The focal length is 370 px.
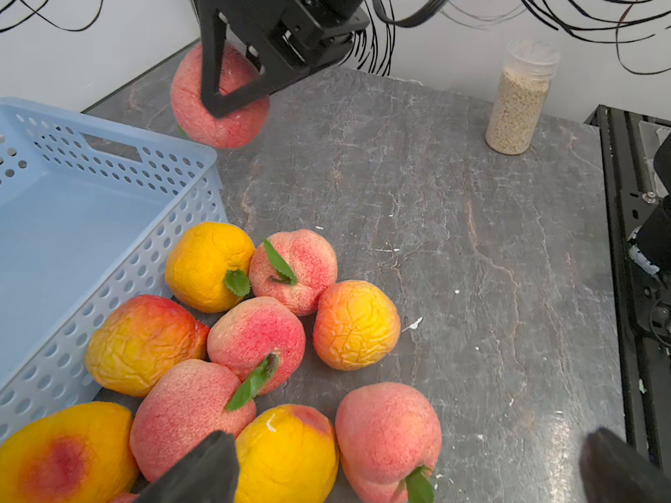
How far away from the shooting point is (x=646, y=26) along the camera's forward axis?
0.446m

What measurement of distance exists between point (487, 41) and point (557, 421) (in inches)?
21.22

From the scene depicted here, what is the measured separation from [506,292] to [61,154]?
502 mm

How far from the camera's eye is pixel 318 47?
0.698ft

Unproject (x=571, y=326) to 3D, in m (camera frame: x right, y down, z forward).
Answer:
(0.228, 0.069, 0.323)

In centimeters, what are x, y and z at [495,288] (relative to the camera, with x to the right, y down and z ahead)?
(16.4, 3.6, 35.5)

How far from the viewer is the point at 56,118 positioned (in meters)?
0.433

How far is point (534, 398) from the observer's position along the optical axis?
0.951ft

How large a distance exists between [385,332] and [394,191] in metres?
0.210

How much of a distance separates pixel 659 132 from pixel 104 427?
722 millimetres

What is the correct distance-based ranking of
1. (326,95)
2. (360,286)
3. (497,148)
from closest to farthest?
(360,286)
(497,148)
(326,95)

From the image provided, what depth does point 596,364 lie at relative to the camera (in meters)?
0.300

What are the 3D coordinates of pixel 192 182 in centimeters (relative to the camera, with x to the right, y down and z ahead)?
(-11.7, -5.5, 34.4)

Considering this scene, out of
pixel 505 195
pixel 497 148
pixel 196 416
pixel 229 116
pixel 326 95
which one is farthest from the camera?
pixel 326 95

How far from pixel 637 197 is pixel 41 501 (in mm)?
584

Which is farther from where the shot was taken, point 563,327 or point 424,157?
point 424,157

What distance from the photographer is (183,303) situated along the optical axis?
369 millimetres

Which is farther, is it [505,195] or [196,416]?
[505,195]

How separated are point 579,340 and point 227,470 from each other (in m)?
0.333

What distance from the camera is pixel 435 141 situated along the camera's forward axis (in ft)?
1.651

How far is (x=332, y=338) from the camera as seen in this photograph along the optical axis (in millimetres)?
287

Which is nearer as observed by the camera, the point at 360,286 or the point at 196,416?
the point at 196,416

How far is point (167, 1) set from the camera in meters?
0.694
